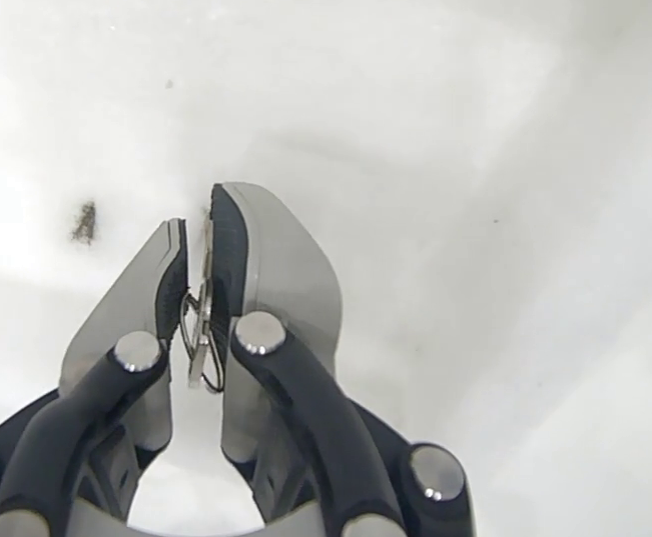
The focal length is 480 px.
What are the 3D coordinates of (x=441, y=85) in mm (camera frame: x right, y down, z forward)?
(26, -43, 116)

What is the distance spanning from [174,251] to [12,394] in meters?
0.173

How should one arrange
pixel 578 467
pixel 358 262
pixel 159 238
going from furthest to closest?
pixel 578 467 > pixel 358 262 > pixel 159 238

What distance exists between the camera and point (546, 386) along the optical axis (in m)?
0.190

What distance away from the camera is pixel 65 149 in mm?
127

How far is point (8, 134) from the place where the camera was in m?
0.125

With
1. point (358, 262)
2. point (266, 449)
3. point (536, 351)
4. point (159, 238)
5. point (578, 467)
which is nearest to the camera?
point (266, 449)

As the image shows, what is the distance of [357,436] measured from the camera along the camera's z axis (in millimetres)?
75

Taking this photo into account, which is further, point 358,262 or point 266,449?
point 358,262

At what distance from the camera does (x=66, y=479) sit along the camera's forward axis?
0.203ft

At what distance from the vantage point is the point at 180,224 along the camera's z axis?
0.394 ft

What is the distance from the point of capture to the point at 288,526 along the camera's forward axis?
0.214 feet

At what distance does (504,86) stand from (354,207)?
0.047 meters

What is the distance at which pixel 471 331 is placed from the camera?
16.4cm

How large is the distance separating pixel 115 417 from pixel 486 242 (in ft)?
0.353

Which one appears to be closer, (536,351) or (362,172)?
(362,172)

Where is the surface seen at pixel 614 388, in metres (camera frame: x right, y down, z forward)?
(0.098, 0.042, 0.191)

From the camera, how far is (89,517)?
0.060 metres

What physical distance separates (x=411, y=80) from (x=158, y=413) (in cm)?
9.2

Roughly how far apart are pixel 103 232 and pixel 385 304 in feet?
0.305

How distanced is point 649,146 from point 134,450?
0.132 m

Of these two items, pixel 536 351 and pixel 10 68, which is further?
pixel 536 351

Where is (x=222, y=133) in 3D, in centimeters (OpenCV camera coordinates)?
(-2.8, -3.6, 12.3)
